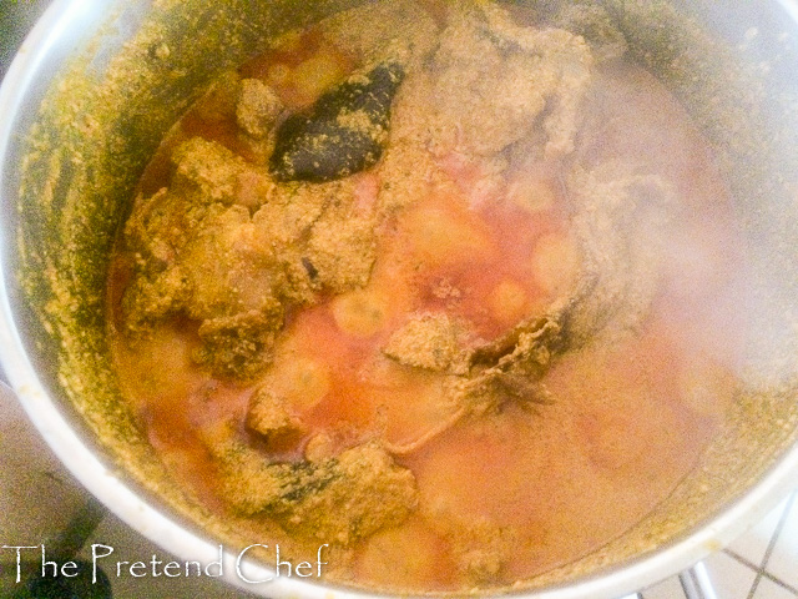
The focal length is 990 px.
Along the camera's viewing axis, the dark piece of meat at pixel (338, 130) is 33.0cm out.
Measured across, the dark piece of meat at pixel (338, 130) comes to 2.7cm.
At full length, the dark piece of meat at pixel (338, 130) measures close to 5.4cm.
